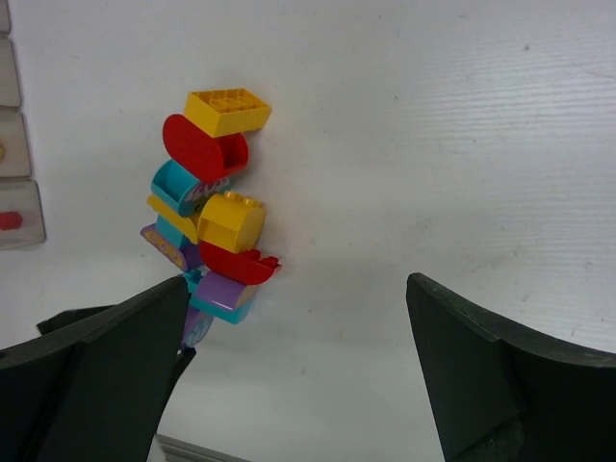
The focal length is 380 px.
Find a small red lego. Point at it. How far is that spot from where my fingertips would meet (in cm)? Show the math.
Where the fingertips would meet: pixel (296, 283), depth ≈ 14.9 cm
Small red lego: pixel (246, 269), depth ≈ 29.3 cm
Forward = object depth - fingertip depth = 29.3 - 14.9 = 14.4 cm
Right of the fingertips ≈ -4.3 cm
Down from the fingertips ≈ 0.8 cm
Distance = √(forward² + right² + down²) = √(14.4² + (-4.3)² + 0.8²) = 15.0 cm
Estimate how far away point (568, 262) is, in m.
0.255
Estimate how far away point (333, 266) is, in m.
0.319
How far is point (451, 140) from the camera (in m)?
0.269
